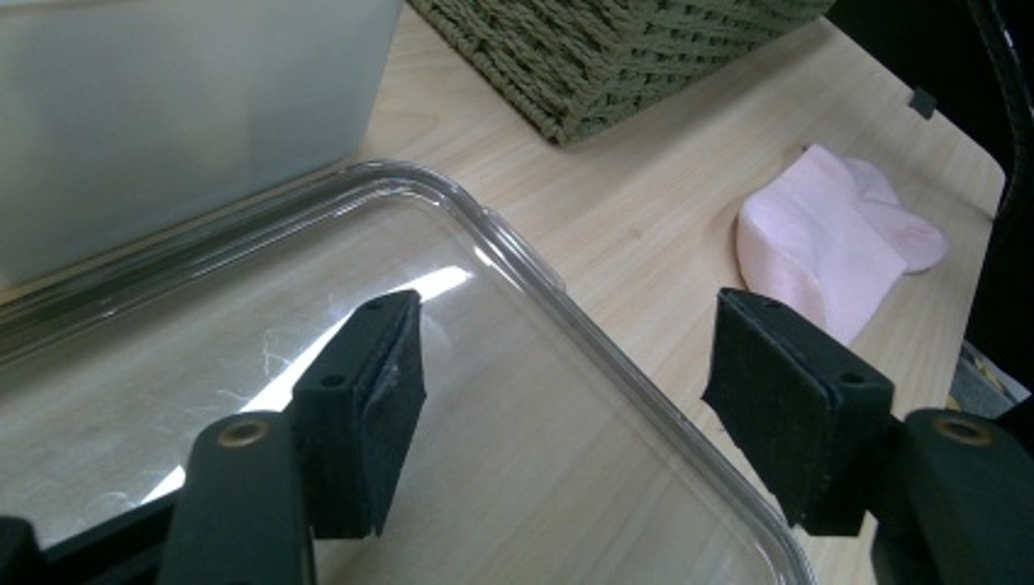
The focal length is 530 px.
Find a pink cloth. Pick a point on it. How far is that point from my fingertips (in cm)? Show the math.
Where the fingertips would meet: at (563, 327), depth ≈ 11.4 cm
Pink cloth: at (830, 240), depth ≈ 27.1 cm
Forward = object depth − fingertip depth = 27.1 − 11.4 = 15.7 cm
Right of the fingertips ≈ 15.1 cm
Down from the fingertips ≈ -3.4 cm
Distance = √(forward² + right² + down²) = √(15.7² + 15.1² + (-3.4)²) = 22.0 cm
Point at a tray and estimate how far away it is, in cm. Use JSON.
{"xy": [569, 486], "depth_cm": 15.2}
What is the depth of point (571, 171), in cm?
22.6
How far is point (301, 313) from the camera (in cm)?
14.9
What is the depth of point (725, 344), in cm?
9.6
